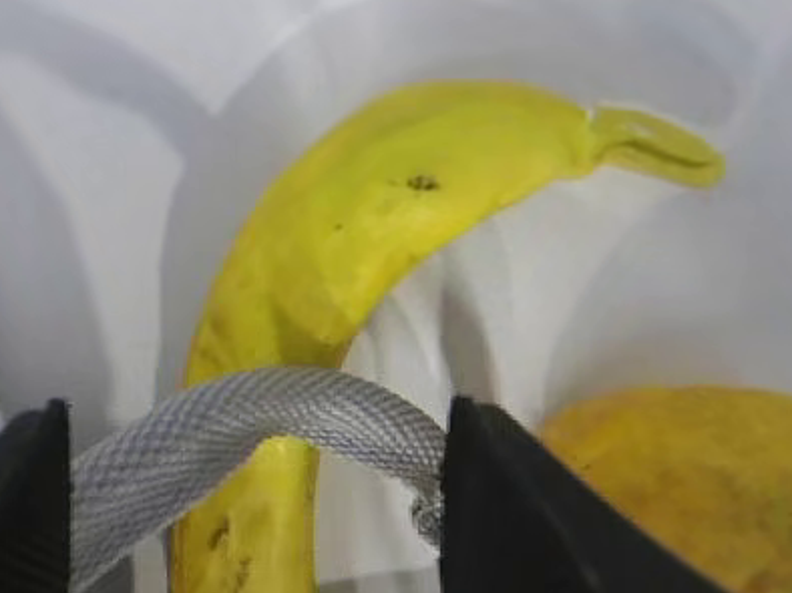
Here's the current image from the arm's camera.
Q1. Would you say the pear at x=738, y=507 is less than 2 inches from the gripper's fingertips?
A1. no

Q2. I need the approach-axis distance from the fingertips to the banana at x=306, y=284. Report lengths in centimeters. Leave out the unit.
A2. 6.3

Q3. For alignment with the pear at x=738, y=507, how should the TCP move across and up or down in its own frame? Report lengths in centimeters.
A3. right: 8.1, down: 3.1

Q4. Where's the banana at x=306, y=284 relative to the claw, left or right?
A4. right

